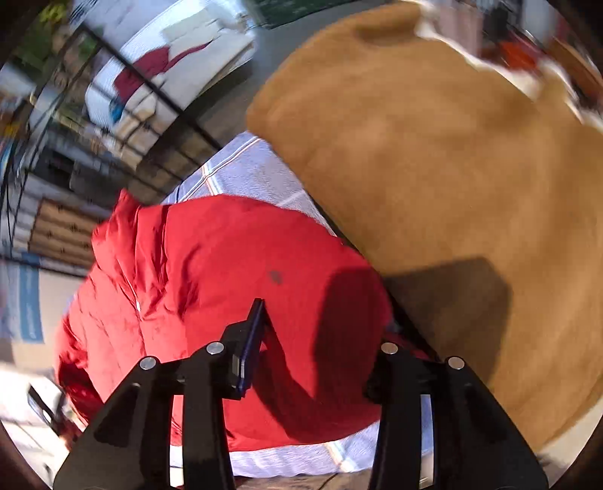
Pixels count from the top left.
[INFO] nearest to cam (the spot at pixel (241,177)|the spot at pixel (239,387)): spot at pixel (239,387)
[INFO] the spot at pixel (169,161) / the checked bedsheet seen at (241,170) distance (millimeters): 1239
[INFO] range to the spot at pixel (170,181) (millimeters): 1232
